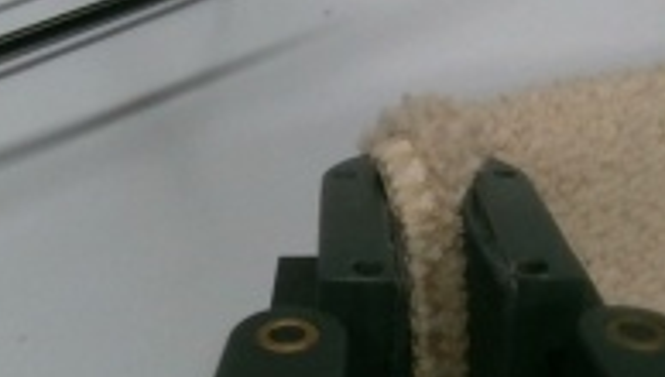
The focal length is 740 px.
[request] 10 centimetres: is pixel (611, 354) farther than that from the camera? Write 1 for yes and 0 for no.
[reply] 0
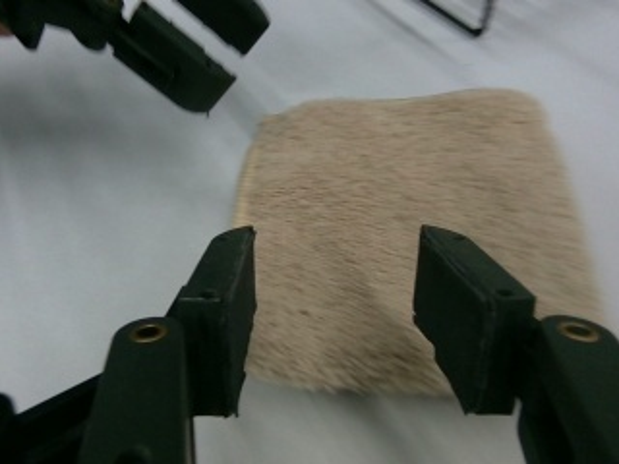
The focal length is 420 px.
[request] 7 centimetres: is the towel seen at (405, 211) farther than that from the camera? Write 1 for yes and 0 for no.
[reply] 1
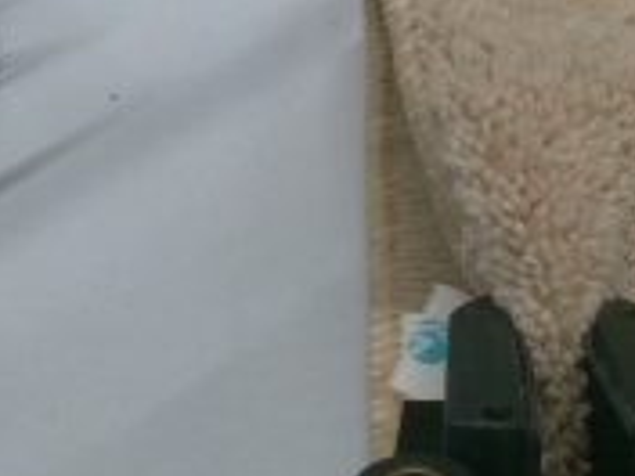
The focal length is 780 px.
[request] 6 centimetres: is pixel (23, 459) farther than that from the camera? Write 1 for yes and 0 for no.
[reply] 1
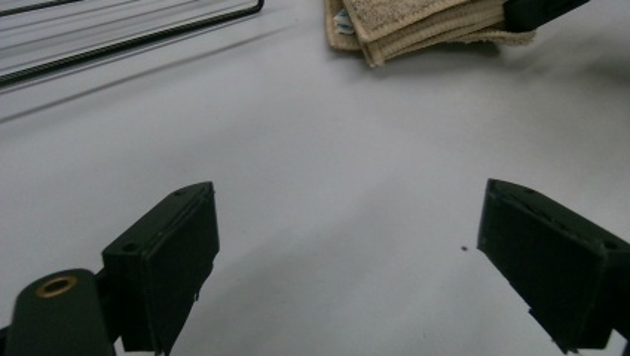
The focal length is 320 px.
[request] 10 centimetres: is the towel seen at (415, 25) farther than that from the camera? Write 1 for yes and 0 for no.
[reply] 1
